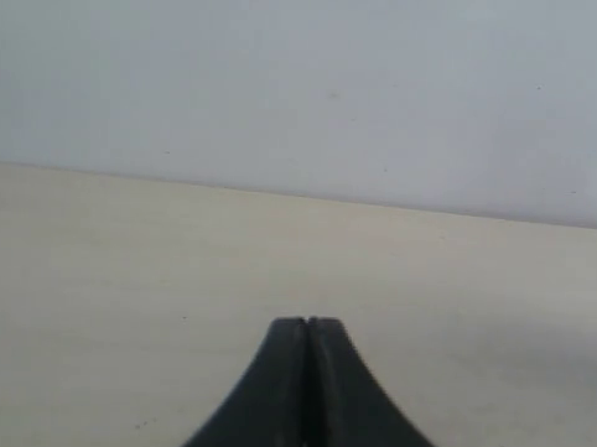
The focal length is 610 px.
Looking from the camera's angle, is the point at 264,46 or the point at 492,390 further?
the point at 264,46

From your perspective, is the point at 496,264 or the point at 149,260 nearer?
the point at 149,260

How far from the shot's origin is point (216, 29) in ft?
2.00

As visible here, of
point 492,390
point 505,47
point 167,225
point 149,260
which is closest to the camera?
point 492,390

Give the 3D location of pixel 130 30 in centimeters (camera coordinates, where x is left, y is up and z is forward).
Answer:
(16.6, 19.1, 60.1)

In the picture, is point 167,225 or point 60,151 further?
point 60,151

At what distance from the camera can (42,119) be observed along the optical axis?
637 millimetres

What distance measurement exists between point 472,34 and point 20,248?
0.49 m

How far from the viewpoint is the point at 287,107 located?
66.1cm

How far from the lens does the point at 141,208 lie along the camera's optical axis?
62.1 cm

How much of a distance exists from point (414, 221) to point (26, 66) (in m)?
0.44

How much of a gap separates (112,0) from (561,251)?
0.55 metres

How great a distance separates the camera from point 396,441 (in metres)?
0.08

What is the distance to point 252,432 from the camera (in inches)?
3.07

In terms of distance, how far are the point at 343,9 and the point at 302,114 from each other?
0.12m

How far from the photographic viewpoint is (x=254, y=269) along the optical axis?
0.55 metres

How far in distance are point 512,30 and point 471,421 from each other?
0.42m

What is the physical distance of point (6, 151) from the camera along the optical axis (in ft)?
2.14

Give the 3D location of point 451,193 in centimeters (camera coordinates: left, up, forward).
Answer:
(-18.7, 3.7, 74.3)

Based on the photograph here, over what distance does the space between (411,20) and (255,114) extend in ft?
0.63

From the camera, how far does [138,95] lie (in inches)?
25.02

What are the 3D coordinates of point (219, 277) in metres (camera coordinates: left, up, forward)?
(0.068, -0.047, 0.532)

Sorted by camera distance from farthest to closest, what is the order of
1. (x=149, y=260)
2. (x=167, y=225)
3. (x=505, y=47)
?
(x=505, y=47) > (x=167, y=225) > (x=149, y=260)
